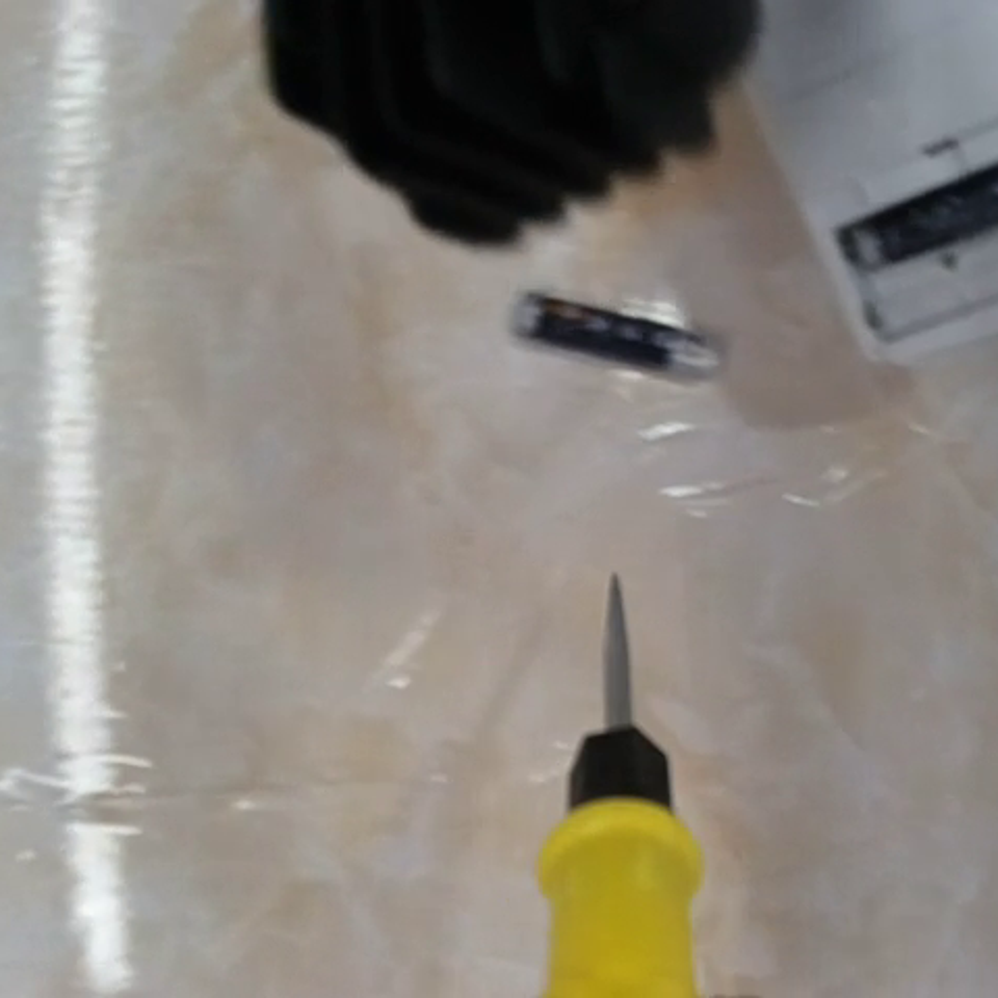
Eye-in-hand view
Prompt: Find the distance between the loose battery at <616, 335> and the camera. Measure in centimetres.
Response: ~21.4 cm

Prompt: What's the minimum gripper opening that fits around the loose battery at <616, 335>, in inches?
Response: ~0.4 in

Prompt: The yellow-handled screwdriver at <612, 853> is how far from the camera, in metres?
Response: ~0.109 m

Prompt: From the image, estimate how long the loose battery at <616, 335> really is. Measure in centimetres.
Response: ~4.5 cm

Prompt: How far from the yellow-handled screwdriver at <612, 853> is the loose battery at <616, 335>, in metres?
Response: ~0.127 m

